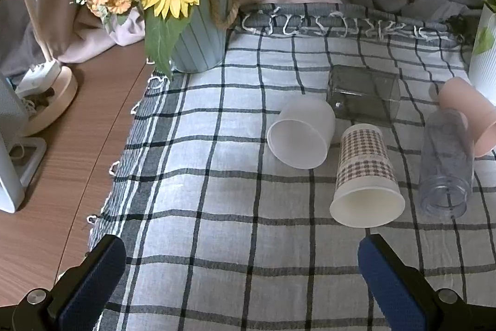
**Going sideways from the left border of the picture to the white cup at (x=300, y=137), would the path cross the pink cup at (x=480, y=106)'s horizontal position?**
no

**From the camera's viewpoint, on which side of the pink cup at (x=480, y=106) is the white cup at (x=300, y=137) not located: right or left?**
right

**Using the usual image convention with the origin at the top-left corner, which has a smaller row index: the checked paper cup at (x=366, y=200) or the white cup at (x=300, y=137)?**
the white cup

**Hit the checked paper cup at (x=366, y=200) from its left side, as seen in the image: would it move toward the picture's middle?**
no

